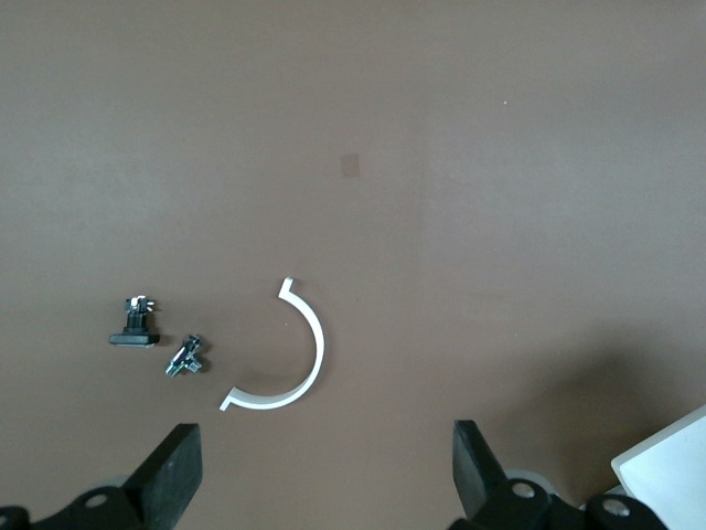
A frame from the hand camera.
Q: Need depth of the spot at (361, 150) from the camera. (in mm)
A: It's about 549 millimetres away.
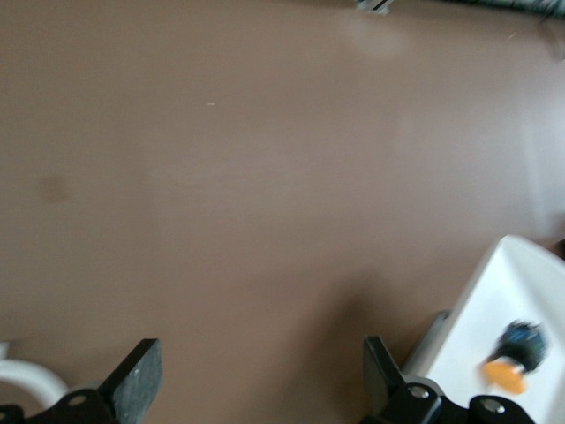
Q: Need depth of the spot at (485, 106) from the camera. (in mm)
A: It's about 745 millimetres away.
